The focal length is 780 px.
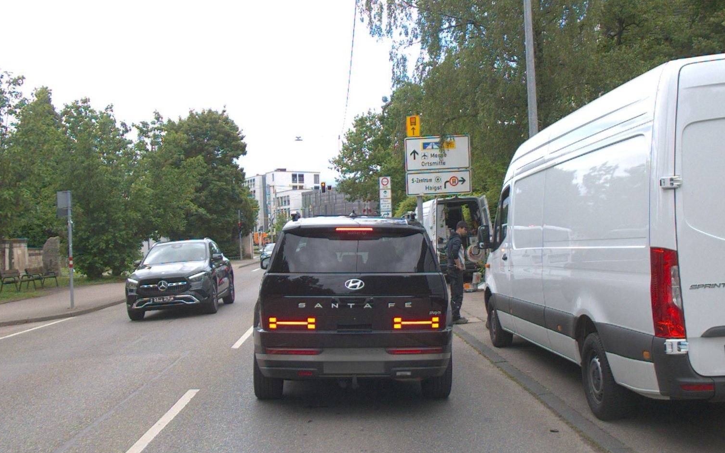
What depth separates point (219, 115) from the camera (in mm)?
62064

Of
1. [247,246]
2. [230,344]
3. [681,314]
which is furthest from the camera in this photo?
[247,246]

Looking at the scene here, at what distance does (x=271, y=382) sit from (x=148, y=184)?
2823 cm

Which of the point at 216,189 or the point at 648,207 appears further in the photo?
the point at 216,189

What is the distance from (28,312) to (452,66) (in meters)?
13.3

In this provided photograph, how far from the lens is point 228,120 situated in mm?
62256

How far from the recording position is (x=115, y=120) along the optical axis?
3608 centimetres

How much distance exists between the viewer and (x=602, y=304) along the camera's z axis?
6.33 meters

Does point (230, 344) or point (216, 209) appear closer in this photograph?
point (230, 344)

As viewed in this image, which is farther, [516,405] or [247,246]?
[247,246]

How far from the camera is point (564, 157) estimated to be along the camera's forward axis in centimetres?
754

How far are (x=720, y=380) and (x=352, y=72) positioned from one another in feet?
63.4

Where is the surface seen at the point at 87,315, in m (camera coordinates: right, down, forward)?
(-6.91, 2.13, 19.50)

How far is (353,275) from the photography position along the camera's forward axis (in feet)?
22.1

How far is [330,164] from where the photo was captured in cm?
6398

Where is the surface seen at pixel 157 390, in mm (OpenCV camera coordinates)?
(-2094, 1598, 7926)

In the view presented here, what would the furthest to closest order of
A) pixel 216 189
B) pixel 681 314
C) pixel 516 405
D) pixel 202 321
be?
pixel 216 189 → pixel 202 321 → pixel 516 405 → pixel 681 314

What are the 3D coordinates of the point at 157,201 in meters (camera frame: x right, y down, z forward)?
(-9.58, -1.12, 36.41)

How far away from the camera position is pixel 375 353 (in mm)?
6684

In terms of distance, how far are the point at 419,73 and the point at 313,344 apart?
20.9 m

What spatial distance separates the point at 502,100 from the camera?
68.8ft

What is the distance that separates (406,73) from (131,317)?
11.8 m

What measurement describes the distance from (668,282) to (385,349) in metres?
2.43
